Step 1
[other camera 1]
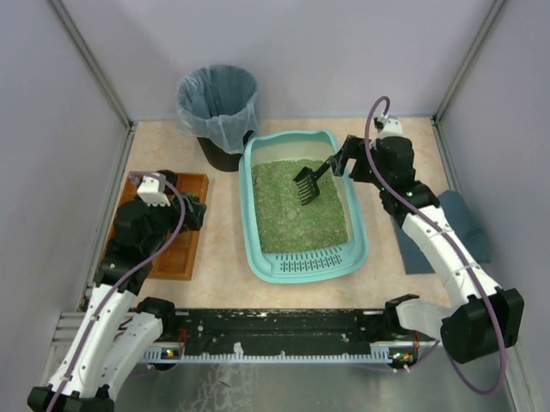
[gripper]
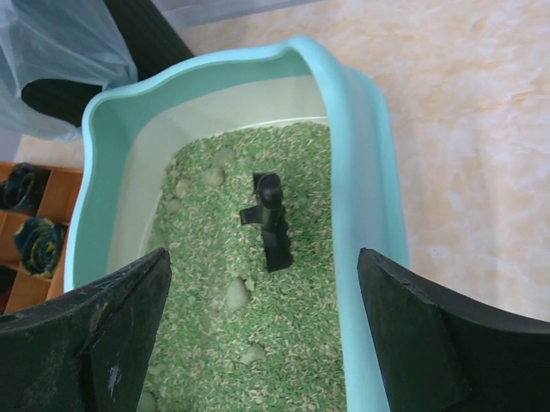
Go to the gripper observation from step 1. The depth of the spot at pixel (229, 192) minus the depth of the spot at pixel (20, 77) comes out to 0.140 m.
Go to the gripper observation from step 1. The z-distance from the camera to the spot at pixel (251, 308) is 0.391 m.
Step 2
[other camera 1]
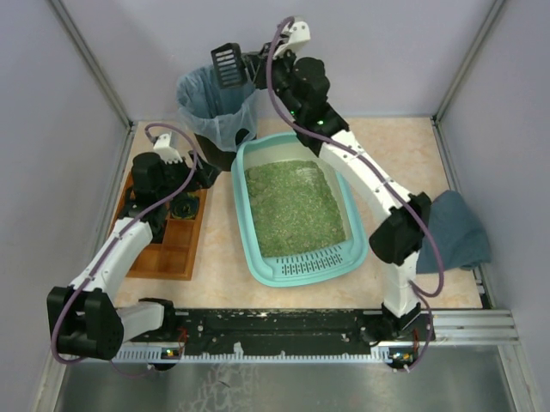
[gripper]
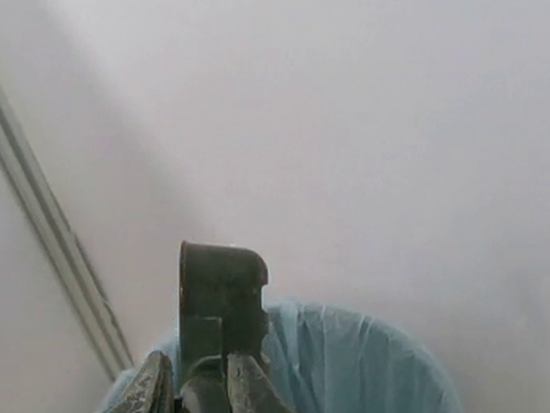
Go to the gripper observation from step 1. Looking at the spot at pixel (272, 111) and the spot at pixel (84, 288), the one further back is the spot at pixel (272, 111).
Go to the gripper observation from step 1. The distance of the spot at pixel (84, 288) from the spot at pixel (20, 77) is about 0.280 m.
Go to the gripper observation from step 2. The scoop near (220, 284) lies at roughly 0.181 m from the camera.
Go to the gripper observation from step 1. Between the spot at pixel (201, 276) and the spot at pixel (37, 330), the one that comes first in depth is the spot at pixel (37, 330).
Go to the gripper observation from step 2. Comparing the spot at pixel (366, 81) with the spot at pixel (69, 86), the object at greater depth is the spot at pixel (69, 86).
